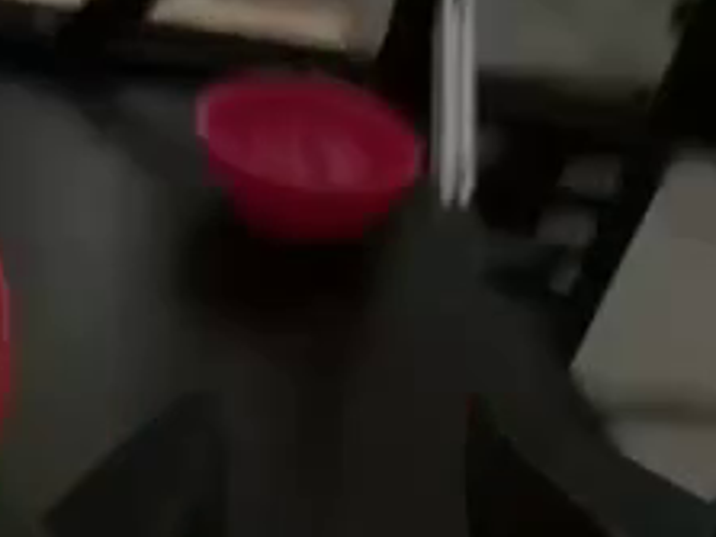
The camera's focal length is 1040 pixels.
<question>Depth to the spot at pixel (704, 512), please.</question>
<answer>about 7.9 centimeters</answer>
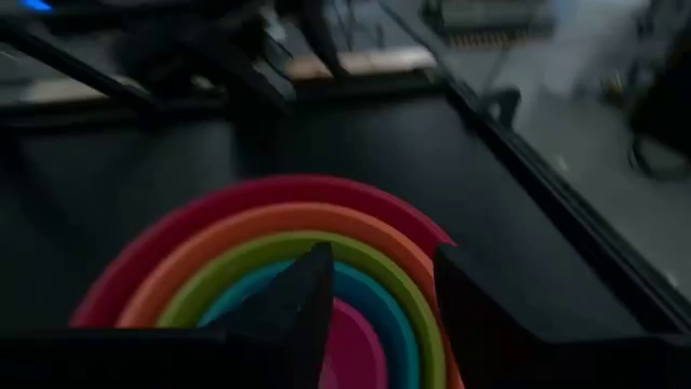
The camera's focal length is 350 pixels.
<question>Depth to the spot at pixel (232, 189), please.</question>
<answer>about 29.6 centimeters</answer>
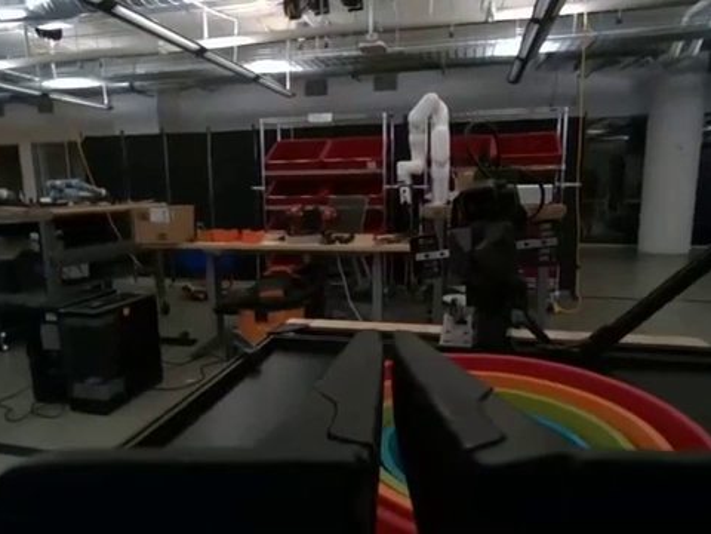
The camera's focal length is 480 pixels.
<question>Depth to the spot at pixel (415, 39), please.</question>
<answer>about 424.0 centimeters</answer>
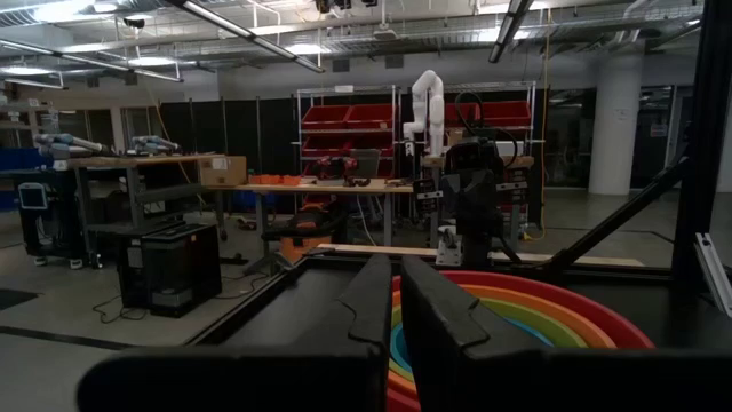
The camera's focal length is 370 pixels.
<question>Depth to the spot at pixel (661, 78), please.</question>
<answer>about 451.5 centimeters</answer>
